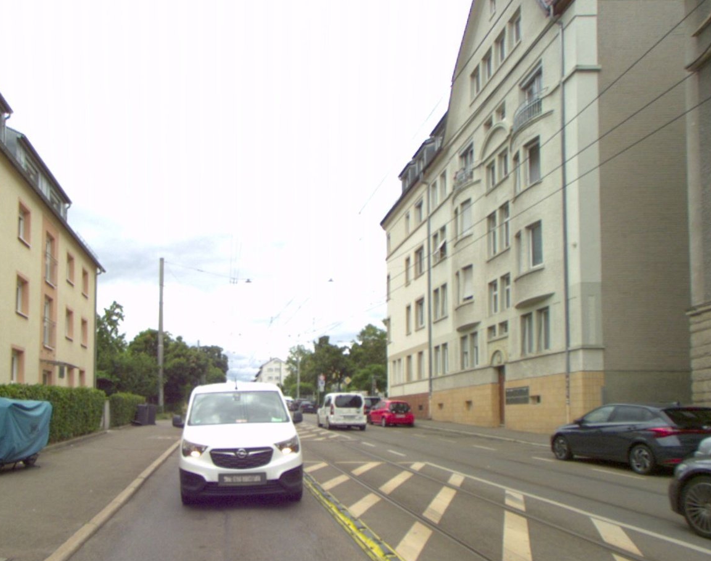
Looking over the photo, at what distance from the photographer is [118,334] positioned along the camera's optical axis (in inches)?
1518

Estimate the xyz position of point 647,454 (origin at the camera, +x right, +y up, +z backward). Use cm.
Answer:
(556, -352, -1217)

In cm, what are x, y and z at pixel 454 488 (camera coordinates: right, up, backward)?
(176, -384, -1047)

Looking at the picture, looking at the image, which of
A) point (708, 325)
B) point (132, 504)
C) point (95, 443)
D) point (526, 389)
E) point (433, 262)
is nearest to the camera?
point (132, 504)

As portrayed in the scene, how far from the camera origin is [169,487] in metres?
9.47

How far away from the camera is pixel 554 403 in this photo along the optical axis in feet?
73.5

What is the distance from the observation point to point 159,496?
28.1 ft

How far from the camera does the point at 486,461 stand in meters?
15.3

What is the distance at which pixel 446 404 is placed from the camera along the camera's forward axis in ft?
105

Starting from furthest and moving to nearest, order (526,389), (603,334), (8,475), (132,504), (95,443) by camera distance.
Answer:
1. (526,389)
2. (603,334)
3. (95,443)
4. (8,475)
5. (132,504)

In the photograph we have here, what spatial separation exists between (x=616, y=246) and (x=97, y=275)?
23.7 meters

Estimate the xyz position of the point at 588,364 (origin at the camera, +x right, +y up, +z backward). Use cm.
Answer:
(756, -304, -2114)

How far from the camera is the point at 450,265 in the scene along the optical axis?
109 ft

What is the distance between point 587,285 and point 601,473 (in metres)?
9.37

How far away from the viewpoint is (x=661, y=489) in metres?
11.4

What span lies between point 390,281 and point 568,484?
1330 inches

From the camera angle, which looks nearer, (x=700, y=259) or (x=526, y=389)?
(x=700, y=259)

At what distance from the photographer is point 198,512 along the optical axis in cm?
744

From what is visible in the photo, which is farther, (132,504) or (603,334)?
(603,334)

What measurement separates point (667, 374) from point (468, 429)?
338 inches

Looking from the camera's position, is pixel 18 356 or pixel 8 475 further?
pixel 18 356

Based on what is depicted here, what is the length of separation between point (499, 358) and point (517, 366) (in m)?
1.64

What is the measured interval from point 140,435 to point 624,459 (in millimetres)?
15374
